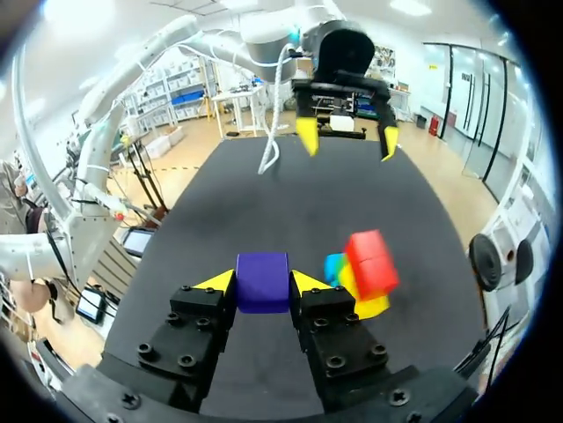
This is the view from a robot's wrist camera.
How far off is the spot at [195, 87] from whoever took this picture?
roughly 358.9 cm
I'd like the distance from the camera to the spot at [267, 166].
roughly 47.4 cm
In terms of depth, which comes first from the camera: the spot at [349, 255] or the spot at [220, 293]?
the spot at [220, 293]
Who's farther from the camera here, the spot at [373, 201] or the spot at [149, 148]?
the spot at [149, 148]
